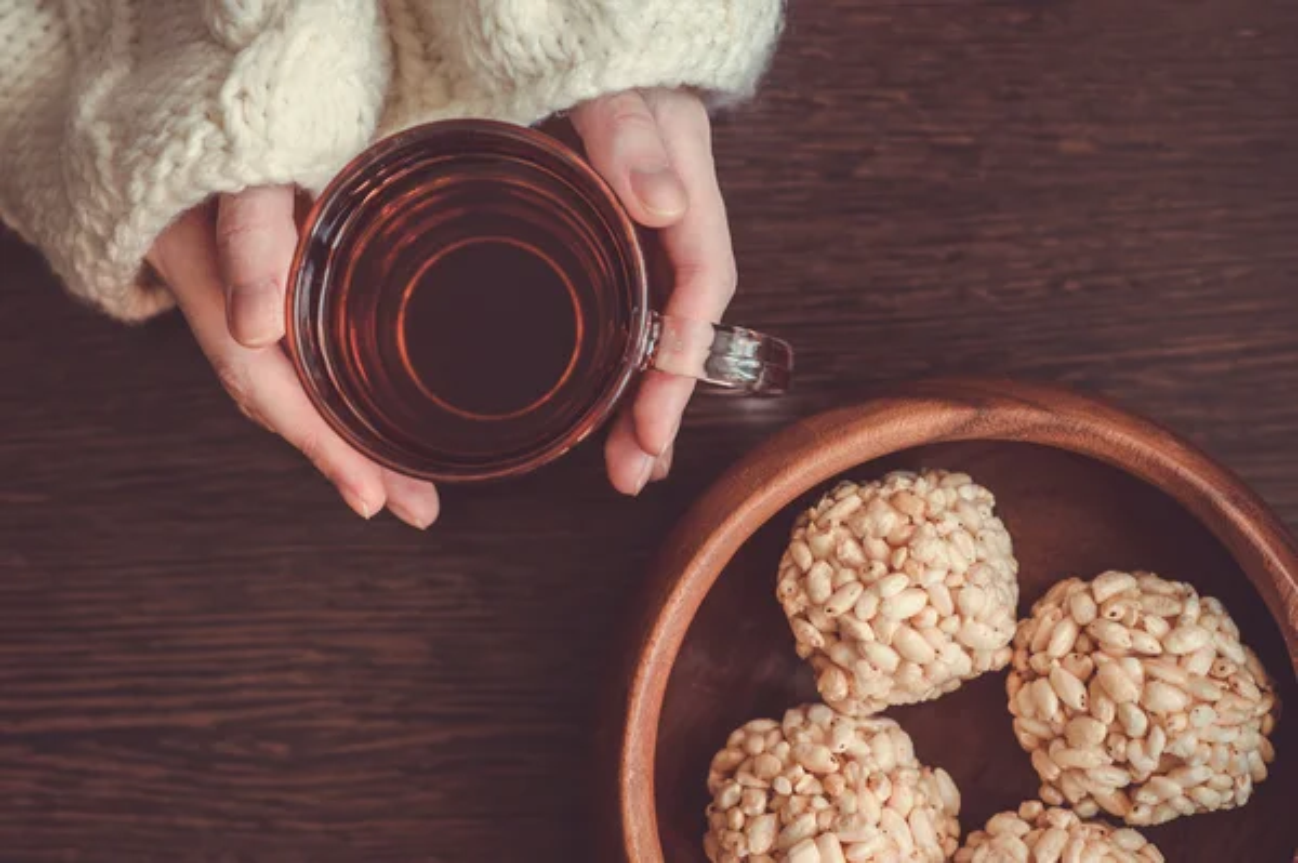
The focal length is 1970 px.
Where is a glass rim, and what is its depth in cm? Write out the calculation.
Position in the image: (312, 323)
Edges: (286, 327), (645, 262)
Span in pixels = √((645 - 286)² + (327 - 262)²) = 365 px
Physical span ≈ 8.2 cm
Distance = focal length × physical span / span in pixels = 1970 × 8.2 / 365 = 44.3 cm
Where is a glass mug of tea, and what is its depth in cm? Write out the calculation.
Position in the image: (485, 303)
Edges: (295, 269), (788, 364)
Span in pixels = √((788 - 295)² + (364 - 269)²) = 502 px
Physical span ≈ 11.9 cm
Distance = focal length × physical span / span in pixels = 1970 × 11.9 / 502 = 46.7 cm
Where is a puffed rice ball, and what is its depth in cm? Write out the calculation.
Position in the image: (1141, 699)
Edges: (1020, 626), (1264, 777)
Span in pixels = √((1264 - 1020)² + (777 - 626)²) = 287 px
Physical span ≈ 6.8 cm
Distance = focal length × physical span / span in pixels = 1970 × 6.8 / 287 = 46.7 cm
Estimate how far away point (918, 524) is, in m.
0.466
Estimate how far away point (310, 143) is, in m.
0.449
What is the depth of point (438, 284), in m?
0.486
